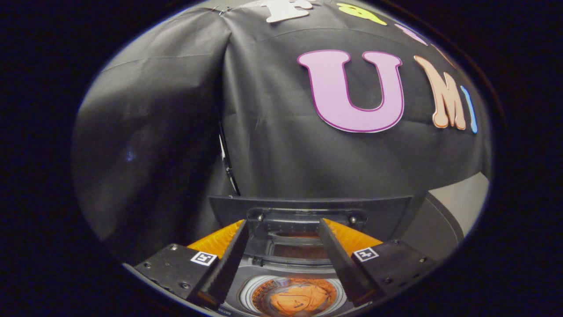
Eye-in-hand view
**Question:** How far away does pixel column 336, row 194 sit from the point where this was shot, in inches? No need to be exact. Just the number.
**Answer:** 17

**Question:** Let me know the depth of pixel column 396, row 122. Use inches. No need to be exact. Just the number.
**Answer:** 12

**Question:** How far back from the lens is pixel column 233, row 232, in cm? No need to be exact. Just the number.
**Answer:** 11

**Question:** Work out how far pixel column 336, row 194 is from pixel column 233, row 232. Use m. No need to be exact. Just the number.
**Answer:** 0.38

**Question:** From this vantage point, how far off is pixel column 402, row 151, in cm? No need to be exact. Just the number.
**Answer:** 32

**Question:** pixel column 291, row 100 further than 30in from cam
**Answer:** no

